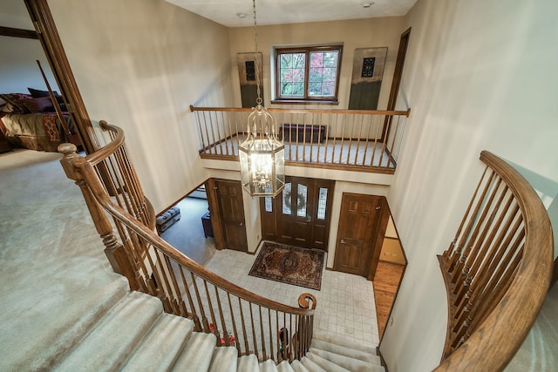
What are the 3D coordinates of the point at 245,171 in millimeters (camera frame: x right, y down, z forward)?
(-363, -160, 2398)

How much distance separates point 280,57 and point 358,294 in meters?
5.31

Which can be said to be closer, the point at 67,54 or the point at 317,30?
the point at 67,54

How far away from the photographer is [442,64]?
2.08 metres

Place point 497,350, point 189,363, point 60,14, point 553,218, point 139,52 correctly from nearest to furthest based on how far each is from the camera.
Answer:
1. point 497,350
2. point 553,218
3. point 189,363
4. point 60,14
5. point 139,52

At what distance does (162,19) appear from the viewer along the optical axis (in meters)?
3.18

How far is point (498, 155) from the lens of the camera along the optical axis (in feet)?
4.28

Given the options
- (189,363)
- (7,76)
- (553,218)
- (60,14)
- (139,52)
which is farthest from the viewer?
(7,76)

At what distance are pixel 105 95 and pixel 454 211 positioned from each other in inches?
145

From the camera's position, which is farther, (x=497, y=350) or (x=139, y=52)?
(x=139, y=52)

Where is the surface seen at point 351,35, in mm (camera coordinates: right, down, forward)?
(1408, -2917, 4293)

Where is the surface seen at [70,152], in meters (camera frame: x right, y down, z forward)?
(-1.23, -0.20, 1.31)

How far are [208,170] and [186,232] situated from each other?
2762mm

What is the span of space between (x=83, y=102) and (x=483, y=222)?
3.70m

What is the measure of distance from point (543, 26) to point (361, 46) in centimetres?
379

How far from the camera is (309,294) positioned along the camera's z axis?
10.2ft

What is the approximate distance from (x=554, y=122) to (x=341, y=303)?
4173 millimetres

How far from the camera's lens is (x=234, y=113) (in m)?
5.26

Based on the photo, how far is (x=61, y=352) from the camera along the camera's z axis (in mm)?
1182

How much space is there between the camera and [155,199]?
3.43 metres

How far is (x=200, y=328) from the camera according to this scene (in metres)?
1.78

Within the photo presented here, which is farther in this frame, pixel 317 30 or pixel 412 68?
pixel 317 30

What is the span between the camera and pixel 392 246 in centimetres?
546
